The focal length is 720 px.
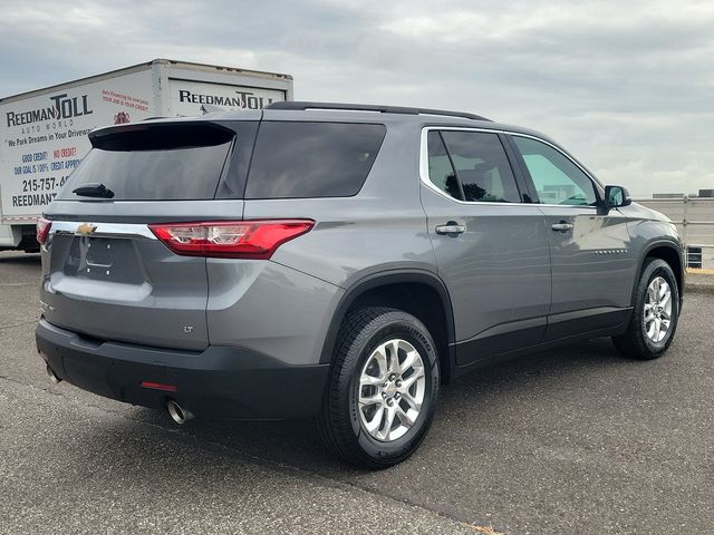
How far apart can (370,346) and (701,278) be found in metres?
8.18

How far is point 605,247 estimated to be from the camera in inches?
199

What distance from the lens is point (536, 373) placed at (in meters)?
5.31

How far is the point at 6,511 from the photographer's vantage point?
3.19 metres

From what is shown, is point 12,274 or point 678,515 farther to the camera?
point 12,274

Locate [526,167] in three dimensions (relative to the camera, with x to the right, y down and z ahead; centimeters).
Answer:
(108, -64, 463)

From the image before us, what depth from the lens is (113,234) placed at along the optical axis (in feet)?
10.8

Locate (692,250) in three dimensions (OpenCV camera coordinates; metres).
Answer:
(6.34, -0.33, 13.69)

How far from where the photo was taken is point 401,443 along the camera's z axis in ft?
11.8

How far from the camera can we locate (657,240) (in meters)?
5.60

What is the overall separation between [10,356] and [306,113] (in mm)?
4043

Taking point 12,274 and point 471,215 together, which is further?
point 12,274

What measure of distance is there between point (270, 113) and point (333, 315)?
988 millimetres

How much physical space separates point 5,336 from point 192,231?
4801 mm

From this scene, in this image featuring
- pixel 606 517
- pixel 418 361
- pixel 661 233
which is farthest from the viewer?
pixel 661 233

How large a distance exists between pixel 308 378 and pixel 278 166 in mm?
957

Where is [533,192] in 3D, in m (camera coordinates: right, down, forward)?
(1.13, -0.48, 4.61)

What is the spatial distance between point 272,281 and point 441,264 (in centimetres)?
107

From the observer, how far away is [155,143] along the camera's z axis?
11.4 ft

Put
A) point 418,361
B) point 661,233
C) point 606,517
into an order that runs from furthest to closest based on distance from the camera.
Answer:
point 661,233 → point 418,361 → point 606,517

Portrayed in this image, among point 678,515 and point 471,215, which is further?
point 471,215

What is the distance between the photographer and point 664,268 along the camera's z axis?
5.75 meters

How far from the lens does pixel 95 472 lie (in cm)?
360
